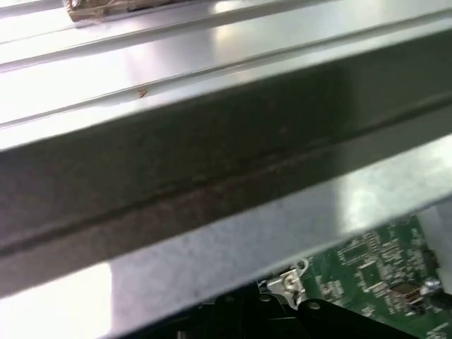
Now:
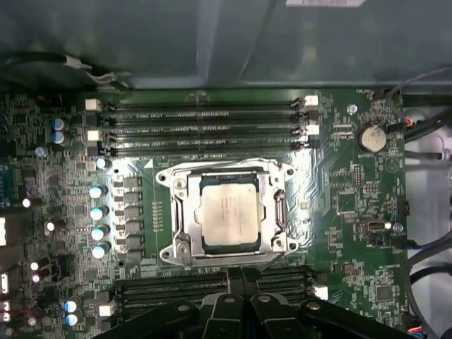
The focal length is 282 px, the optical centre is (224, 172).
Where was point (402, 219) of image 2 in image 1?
[434, 272]
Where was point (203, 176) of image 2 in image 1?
hidden
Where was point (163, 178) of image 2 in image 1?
hidden
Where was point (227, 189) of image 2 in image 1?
hidden
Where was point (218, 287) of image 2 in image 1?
out of view
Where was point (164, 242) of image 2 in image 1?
out of view
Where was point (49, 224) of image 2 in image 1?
out of view
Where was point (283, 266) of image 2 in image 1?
out of view
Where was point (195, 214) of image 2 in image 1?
out of view
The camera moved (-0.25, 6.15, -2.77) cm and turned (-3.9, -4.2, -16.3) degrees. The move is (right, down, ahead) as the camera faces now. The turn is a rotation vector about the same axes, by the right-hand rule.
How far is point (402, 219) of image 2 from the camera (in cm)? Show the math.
In image 1: (434, 272)
Lens distortion: small
Corrected for the turn = (434, 272) rotated by (3.9, 4.2, 16.3) degrees = (425, 315)
Parallax in y = 315 - 219 = 96 px
Pixels from centre = 315 - 172 = 143 px
Depth = (focal length * move down - pixels from centre * move ahead) / parallax = (282 * 6.15 - 143 * (-2.77)) / 96 = (1734.3 - (-396.11)) / 96 = 2130.41 / 96 = 22.2 cm
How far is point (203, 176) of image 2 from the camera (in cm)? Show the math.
In image 1: hidden, so can't triangulate
Estimated depth ≈ 20.0 cm
